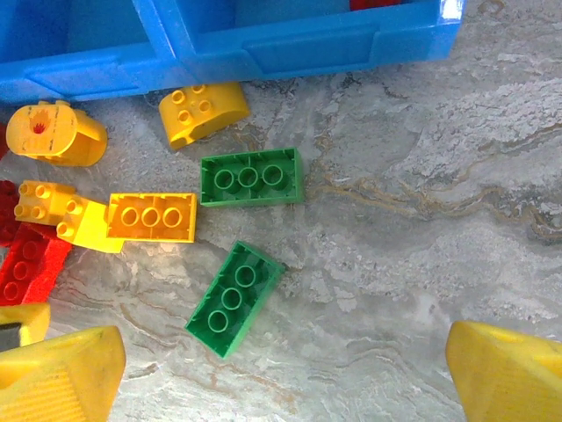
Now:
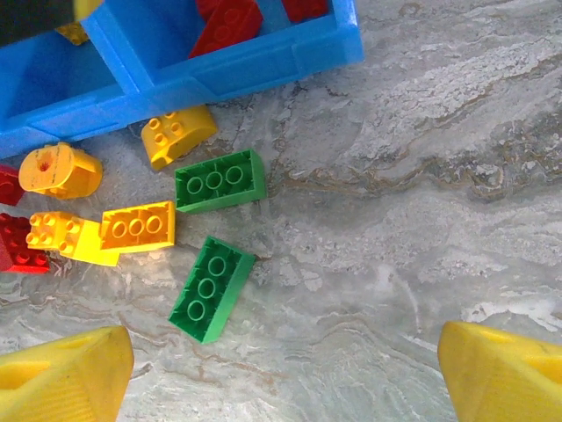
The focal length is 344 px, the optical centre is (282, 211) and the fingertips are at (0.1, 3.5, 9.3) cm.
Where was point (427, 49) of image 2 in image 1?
[505, 59]
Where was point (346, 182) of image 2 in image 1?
[394, 198]
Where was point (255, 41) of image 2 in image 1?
[327, 20]
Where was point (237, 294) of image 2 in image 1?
[262, 305]
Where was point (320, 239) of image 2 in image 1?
[360, 257]
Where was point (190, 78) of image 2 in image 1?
[242, 51]
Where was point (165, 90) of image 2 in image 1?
[207, 61]
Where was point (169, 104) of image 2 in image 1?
[205, 77]
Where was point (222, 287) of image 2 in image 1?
[248, 299]
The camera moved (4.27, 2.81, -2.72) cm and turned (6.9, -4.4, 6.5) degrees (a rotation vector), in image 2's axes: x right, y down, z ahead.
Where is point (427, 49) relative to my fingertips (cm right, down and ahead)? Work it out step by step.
Match in image 1: (505, 59)
Lens distortion: small
With the camera's turn undone = (505, 59) rotated by (-6.9, 4.4, -6.5) degrees = (515, 75)
Disparity in x = 515 - 427 = 88 px
Pixels from centre = 515 - 282 = 233 px
Depth = (focal length * move right - pixels from centre * move ahead) / disparity = (344 * 4.27 - 233 * (-2.72)) / 88 = (1468.88 - (-633.76)) / 88 = 2102.64 / 88 = 23.9 cm
Right of the camera: about 10.2 cm
Down from the camera: about -11.4 cm
Offset = (right, down, depth) - fingertips = (10.2, -11.4, 23.9) - (0.1, 3.5, 9.3) = (10.1, -14.9, 14.6) cm
Between the fingers? no
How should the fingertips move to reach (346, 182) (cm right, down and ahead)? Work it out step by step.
Match in image 1: (394, 198)
Lens distortion: small
With the camera's turn undone = (394, 198) rotated by (-6.9, 4.4, -6.5) degrees = (424, 225)
Disparity in x = 424 - 346 = 78 px
Pixels from centre = 424 - 282 = 142 px
Depth = (focal length * move right - pixels from centre * move ahead) / disparity = (344 * 4.27 - 142 * (-2.72)) / 78 = (1468.88 - (-386.24)) / 78 = 1855.12 / 78 = 23.8 cm
Right of the camera = (x - centre x) * depth / focal length = (346 - 282) * 23.8 / 344 = 4.4 cm
Down from the camera = (y - centre y) * depth / focal length = (182 - 211) * 23.8 / 344 = -2.0 cm
Offset = (right, down, depth) - fingertips = (4.4, -2.0, 23.8) - (0.1, 3.5, 9.3) = (4.3, -5.5, 14.5) cm
Between the fingers? no
